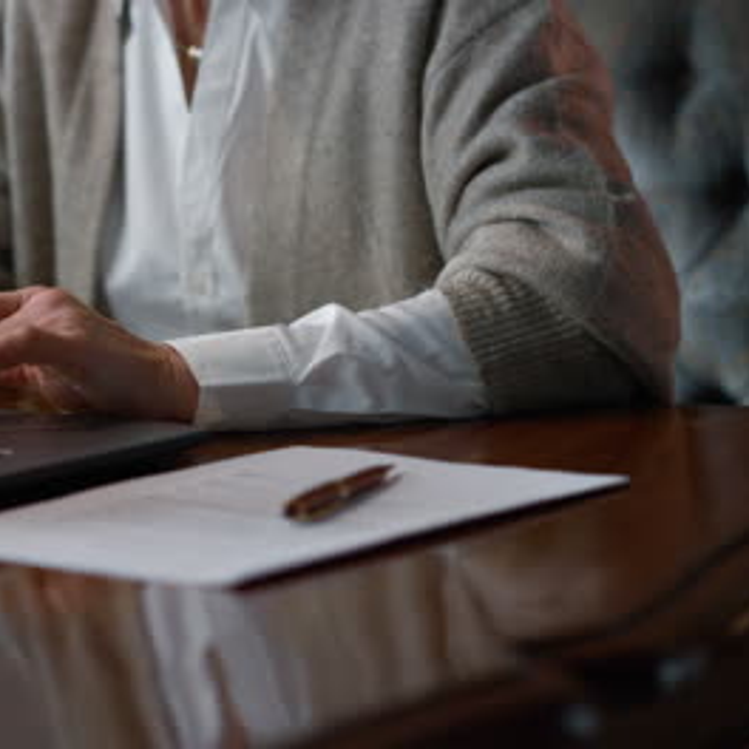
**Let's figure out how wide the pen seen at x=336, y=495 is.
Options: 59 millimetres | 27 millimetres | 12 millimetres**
12 millimetres

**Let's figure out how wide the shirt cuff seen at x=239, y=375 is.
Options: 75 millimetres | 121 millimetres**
75 millimetres

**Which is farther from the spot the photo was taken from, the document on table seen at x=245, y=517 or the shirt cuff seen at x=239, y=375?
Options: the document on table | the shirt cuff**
the shirt cuff

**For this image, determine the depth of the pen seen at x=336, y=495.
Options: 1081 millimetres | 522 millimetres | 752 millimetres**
1081 millimetres

